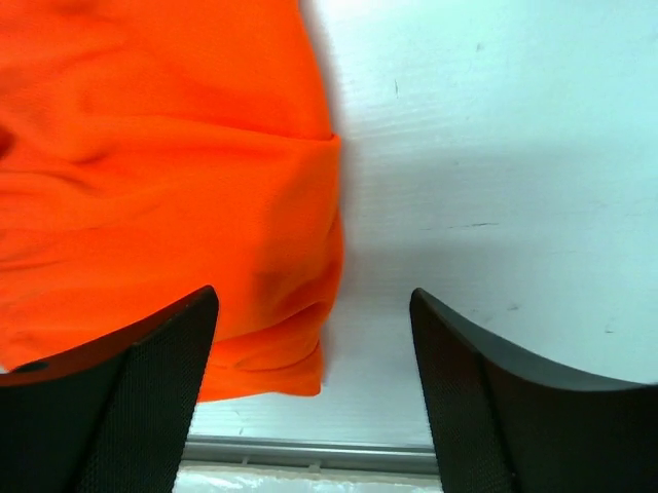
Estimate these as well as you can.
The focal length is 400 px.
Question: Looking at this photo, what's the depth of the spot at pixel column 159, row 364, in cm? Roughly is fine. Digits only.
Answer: 10

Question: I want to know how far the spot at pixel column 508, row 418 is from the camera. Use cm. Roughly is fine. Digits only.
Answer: 7

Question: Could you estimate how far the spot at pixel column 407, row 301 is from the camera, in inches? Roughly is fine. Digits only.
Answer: 9

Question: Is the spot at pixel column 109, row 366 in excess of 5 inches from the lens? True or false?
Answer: False

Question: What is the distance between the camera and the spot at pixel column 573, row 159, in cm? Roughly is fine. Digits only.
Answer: 18

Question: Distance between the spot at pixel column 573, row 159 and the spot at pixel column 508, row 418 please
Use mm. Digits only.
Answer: 155

